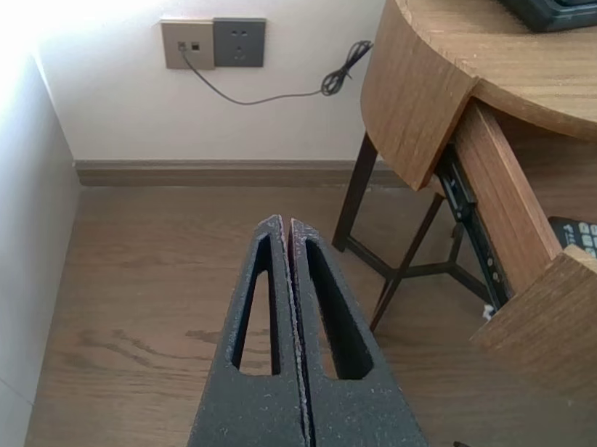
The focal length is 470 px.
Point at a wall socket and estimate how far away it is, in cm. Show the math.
Pixel: (189, 33)
Edge pixels: (163, 44), (213, 44)
Size in pixels = 213 - 163 = 50 px
Physical size ≈ 8.6 cm
Distance = focal length * physical size / size in pixels = 470 * 8.6 / 50 = 80.8 cm
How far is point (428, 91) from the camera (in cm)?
46.6
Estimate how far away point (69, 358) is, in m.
0.87
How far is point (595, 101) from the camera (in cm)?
40.6
